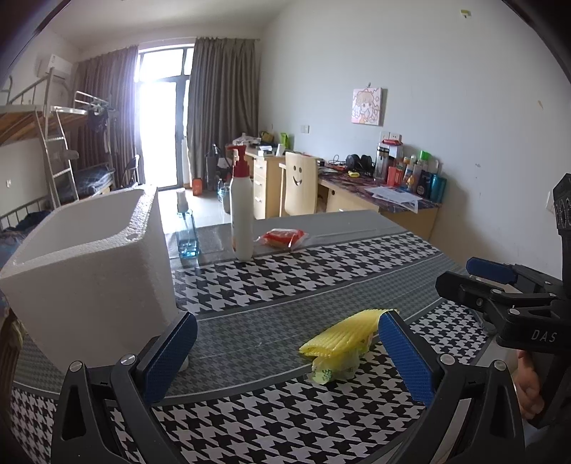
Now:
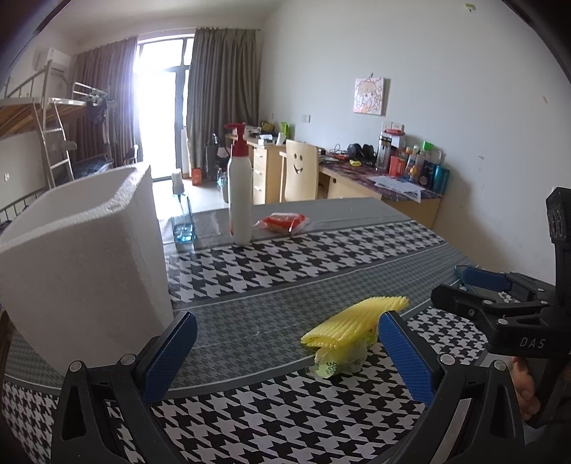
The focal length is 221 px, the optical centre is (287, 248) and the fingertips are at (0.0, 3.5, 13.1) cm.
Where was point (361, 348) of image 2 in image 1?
[353, 358]
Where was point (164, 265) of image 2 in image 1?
[171, 280]
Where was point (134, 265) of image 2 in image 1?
[151, 287]
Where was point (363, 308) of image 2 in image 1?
[357, 321]
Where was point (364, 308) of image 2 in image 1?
[357, 321]
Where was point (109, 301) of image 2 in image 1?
[127, 317]
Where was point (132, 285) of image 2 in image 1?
[149, 304]
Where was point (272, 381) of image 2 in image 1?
[274, 387]
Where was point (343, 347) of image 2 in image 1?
[337, 356]
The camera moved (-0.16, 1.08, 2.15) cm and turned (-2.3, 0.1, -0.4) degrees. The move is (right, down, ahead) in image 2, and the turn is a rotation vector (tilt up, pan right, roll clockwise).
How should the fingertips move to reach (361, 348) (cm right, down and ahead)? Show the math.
In image 1: (353, 358)
Lens distortion: significant, but it mostly cancels in the depth
Corrected for the turn = (353, 358) rotated by (2.3, -0.1, 0.4) degrees = (351, 348)
Disparity in x = 351 - 361 = -10 px
Pixels from centre = 351 - 287 = 64 px
Depth = (focal length * move right - pixels from centre * move ahead) / disparity = (221 * (-0.16) - 64 * 2.15) / (-10) = (-35.36 - 137.6) / (-10) = -172.96 / (-10) = 17.3 cm
Right of the camera ≈ 6.6 cm
Down from the camera ≈ 8.9 cm
From the fingertips = (right, down, depth) - fingertips = (6.6, 8.9, 17.3) - (0.0, 3.5, 13.1) = (6.6, 5.4, 4.2) cm
Between the fingers? no
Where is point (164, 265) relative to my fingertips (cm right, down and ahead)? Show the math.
In image 1: (171, 280)
Lens distortion: too large to triangulate
Depth ≈ 25.7 cm
Right of the camera ≈ -16.1 cm
Down from the camera ≈ 2.2 cm
From the fingertips = (right, down, depth) - fingertips = (-16.1, 2.2, 25.7) - (0.0, 3.5, 13.1) = (-16.1, -1.3, 12.6) cm
Between the fingers? no
